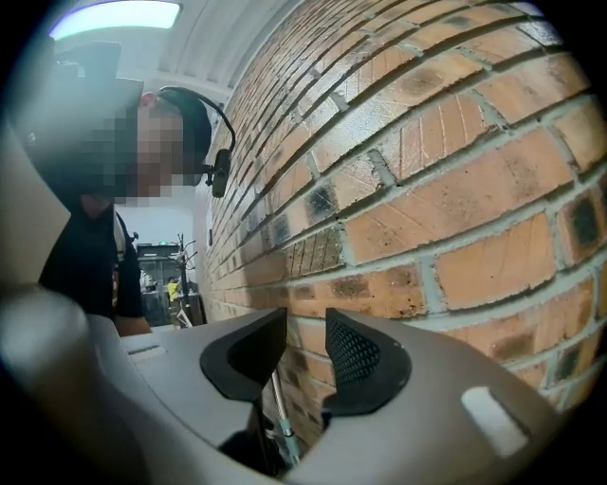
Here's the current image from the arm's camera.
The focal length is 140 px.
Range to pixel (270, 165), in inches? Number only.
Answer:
10.4
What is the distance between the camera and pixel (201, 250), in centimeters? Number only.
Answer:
139.1
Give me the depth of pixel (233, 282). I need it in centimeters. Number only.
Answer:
47.2
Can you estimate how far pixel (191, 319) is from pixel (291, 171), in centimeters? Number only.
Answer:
172.5
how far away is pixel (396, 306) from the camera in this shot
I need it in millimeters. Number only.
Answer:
113
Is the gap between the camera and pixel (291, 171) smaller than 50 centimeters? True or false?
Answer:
True.
